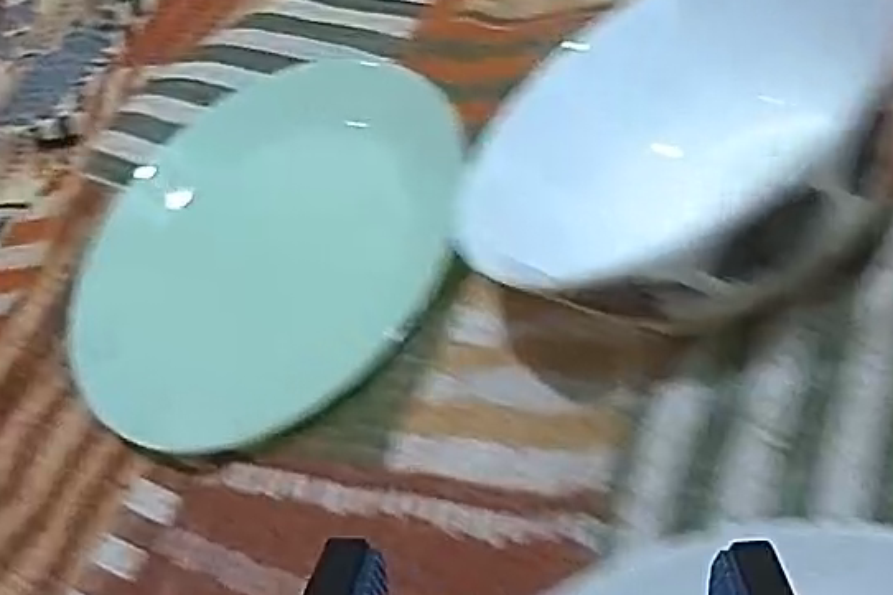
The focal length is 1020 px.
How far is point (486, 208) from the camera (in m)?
0.304
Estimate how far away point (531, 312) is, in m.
0.319
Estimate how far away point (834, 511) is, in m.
0.229
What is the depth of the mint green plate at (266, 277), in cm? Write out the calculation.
Real size ≈ 18.4 cm
Edges: (99, 422), (443, 93)
Size in pixels = √((443 - 99)² + (422 - 93)²) = 476 px
Distance = focal length · real size / size in pixels = 1020 · 18.4 / 476 = 39.4 cm
